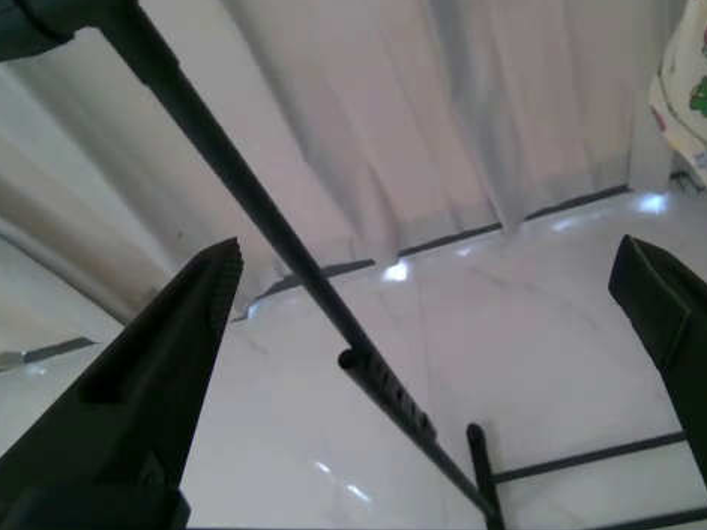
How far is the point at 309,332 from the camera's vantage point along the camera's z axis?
1.524 m

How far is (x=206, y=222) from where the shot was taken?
1.470 meters

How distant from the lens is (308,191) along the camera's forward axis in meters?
1.379

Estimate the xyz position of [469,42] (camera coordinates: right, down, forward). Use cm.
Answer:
(26.4, -50.4, 108.4)

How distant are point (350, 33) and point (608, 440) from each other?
3.433 ft

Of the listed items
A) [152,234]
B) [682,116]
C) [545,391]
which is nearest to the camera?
[682,116]

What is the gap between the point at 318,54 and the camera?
3.588ft

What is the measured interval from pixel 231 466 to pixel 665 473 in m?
1.063

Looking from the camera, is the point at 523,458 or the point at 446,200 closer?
the point at 523,458

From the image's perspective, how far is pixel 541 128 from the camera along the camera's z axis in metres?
1.256

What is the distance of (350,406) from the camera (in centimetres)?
132.3

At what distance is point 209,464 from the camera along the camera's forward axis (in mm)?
1393

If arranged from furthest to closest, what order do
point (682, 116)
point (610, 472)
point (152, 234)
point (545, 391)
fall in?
point (152, 234) > point (545, 391) > point (610, 472) > point (682, 116)

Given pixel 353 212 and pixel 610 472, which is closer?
pixel 610 472

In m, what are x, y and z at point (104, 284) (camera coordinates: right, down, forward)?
(-0.775, 0.062, 1.577)

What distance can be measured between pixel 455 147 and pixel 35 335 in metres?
1.612

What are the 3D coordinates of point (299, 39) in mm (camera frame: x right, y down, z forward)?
(-114, -489, 1066)

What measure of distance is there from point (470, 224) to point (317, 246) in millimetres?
485

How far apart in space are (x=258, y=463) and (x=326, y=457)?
20.2cm

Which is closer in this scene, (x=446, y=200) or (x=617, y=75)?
(x=617, y=75)

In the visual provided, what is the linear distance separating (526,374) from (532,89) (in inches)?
27.86

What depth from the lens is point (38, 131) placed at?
1113mm

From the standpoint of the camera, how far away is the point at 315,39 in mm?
1068
